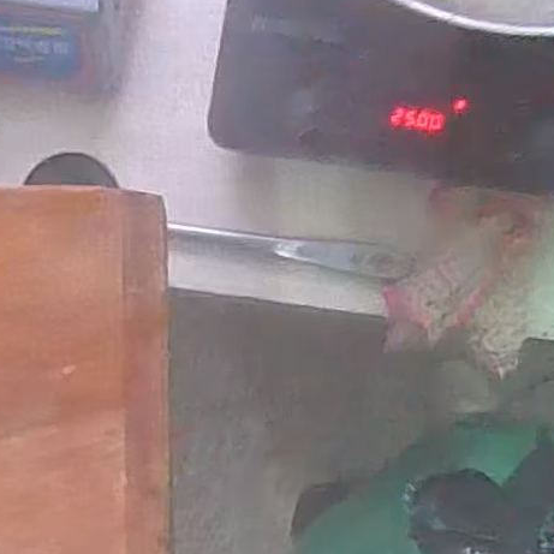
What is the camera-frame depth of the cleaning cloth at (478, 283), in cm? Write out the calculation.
Edges: (529, 196), (492, 374)
True size across the view ≈ 14.6 cm
Size in pixels = √((529 − 492)² + (374 − 196)²) = 182 px
Focal length ≈ 760 px
Distance from the camera = focal length × true size ÷ size in pixels = 760 × 14.6 ÷ 182 = 61.0 cm
